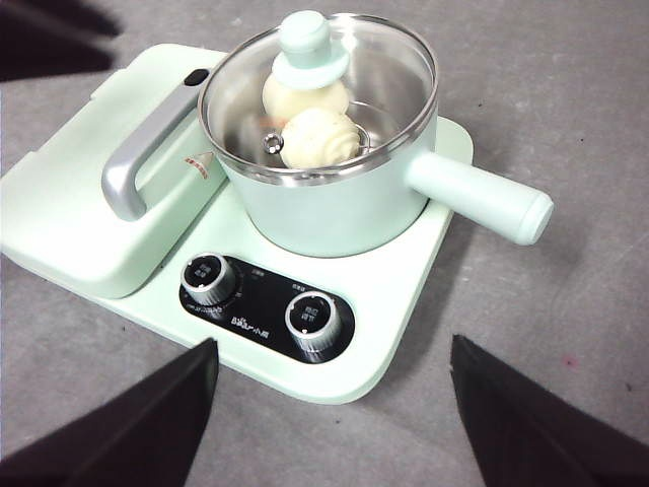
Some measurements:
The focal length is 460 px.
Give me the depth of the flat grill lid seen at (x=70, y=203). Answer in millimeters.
approx. 355 millimeters
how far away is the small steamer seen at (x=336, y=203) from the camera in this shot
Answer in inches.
approx. 11.0 inches
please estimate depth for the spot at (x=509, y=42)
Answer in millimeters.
approx. 527 millimeters
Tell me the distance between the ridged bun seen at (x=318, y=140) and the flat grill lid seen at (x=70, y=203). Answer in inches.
approx. 7.9 inches
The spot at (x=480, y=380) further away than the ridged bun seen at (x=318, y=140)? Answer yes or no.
no
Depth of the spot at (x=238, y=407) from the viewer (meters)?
approx. 0.334 meters
